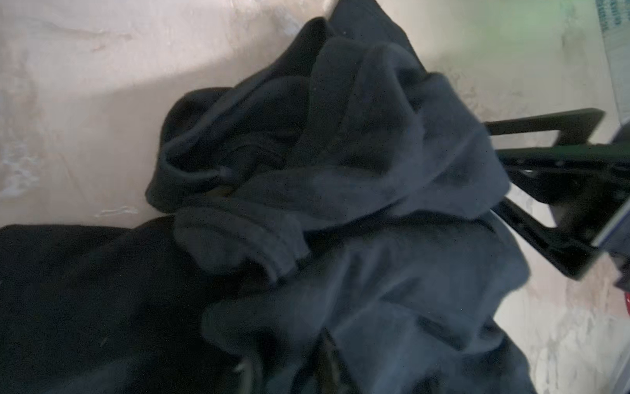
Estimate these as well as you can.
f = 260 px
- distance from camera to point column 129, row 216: 0.12 m
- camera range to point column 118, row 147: 0.12 m
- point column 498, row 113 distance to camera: 0.28 m
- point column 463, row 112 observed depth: 0.11 m
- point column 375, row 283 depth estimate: 0.10 m
